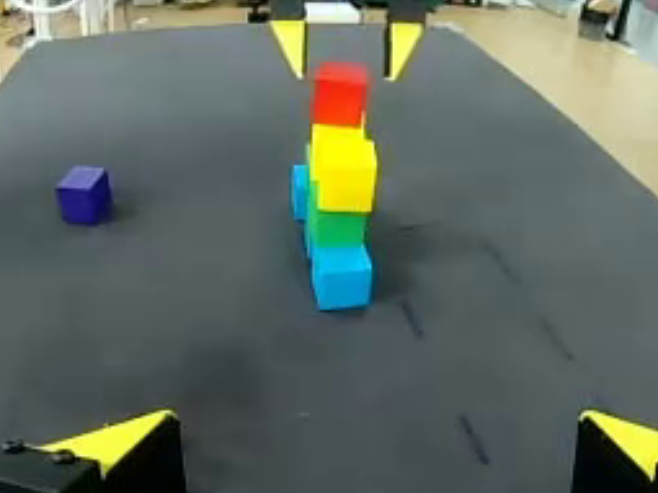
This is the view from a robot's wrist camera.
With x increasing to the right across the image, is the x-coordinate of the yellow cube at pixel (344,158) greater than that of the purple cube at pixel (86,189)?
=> yes
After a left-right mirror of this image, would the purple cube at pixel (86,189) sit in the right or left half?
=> right
